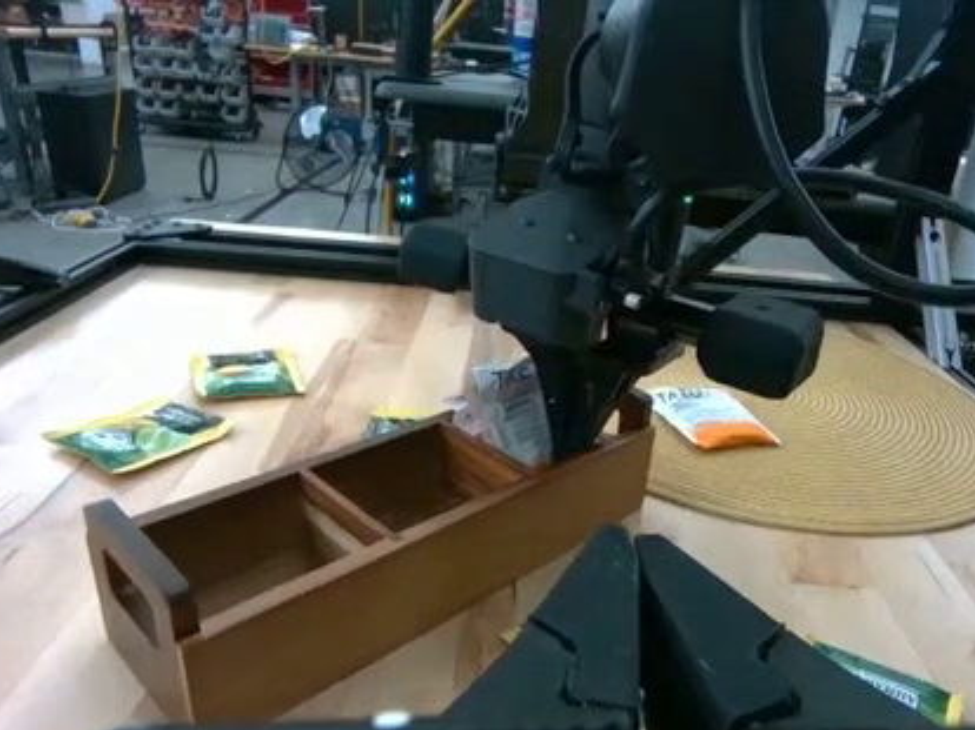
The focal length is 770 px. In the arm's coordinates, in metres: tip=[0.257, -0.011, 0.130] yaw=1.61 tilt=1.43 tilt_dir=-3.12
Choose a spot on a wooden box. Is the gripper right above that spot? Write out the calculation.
Wooden box: pixel (366, 540)
Spot straight below the gripper: below the picture
Error right in the picture ≈ -0.080 m
Error up in the picture ≈ 0.158 m
Picture right, in the arm's axes = (cos(yaw), sin(yaw)) = (cos(1.61), sin(1.61)) = (-0.039, 0.999)
Picture up, in the arm's axes = (-sin(yaw), cos(yaw)) = (-0.999, -0.039)
Move = error right × picture right + error up × picture up = -0.080 × (-0.039, 0.999) + 0.158 × (-0.999, -0.039) = (-0.155, -0.086) m
Target = tip + move = (0.257, -0.011) + (-0.155, -0.086) = (0.102, -0.097) m
Length of the move = √((-0.155)² + (-0.086)²) = 0.177 m
Lined up (within 0.02 m)? 0.177 ≥ 0.02, so no
